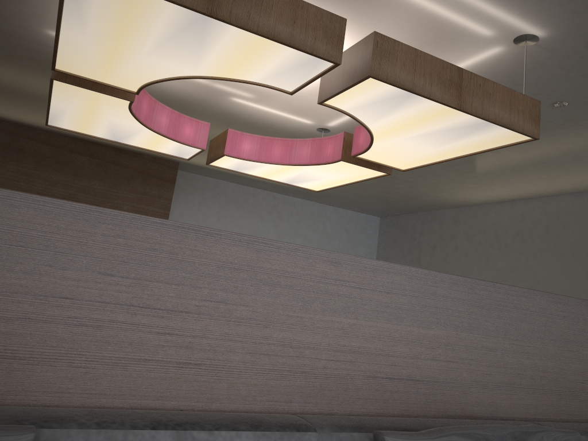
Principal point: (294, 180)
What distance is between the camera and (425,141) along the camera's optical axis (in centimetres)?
309

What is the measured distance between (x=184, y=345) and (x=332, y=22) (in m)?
1.61

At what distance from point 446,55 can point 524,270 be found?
161 inches

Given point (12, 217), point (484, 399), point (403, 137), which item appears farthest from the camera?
point (403, 137)

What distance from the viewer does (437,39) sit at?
3.06 meters

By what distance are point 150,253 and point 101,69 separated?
74.7 inches

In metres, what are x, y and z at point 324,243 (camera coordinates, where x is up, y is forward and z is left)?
(-1.06, 8.62, -0.52)

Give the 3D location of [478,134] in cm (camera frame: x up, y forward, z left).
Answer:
(26, 284, -103)

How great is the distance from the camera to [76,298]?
39.7 inches

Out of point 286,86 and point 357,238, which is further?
point 357,238

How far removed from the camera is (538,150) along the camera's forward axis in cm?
468

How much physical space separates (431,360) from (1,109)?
5.88 m

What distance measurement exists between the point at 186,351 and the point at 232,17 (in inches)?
53.9

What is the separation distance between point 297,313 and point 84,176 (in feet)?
19.6

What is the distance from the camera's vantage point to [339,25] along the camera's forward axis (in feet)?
7.38

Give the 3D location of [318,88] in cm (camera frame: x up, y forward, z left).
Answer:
(73, 401, -19)

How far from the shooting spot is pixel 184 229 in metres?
1.12

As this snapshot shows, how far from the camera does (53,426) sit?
0.85m

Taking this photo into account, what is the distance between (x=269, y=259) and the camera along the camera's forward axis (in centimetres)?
121

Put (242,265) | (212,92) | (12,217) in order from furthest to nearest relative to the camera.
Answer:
(212,92) > (242,265) > (12,217)

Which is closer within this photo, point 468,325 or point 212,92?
point 468,325

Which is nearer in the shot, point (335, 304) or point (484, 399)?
point (335, 304)

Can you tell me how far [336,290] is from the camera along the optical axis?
128 cm
